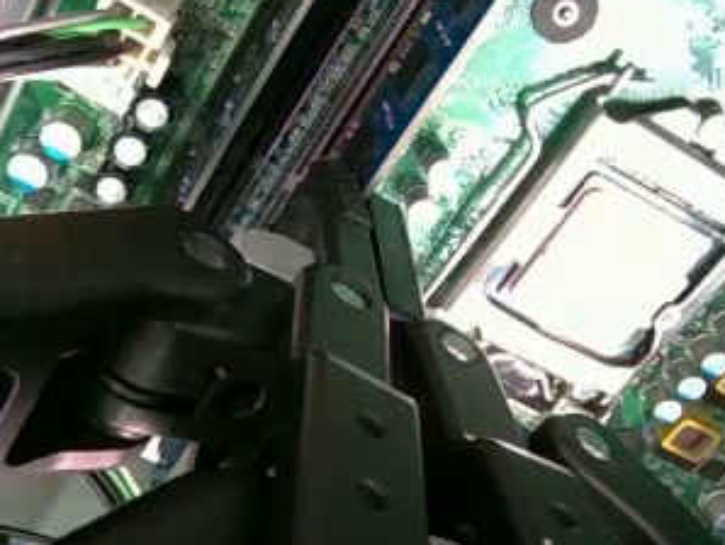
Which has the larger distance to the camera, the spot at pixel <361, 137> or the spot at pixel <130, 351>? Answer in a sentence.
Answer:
It's the spot at pixel <361, 137>.
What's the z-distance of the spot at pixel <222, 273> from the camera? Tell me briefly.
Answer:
About 11.2 cm from the camera.
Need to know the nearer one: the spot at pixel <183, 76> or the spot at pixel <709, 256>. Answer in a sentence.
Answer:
The spot at pixel <183, 76> is closer to the camera.
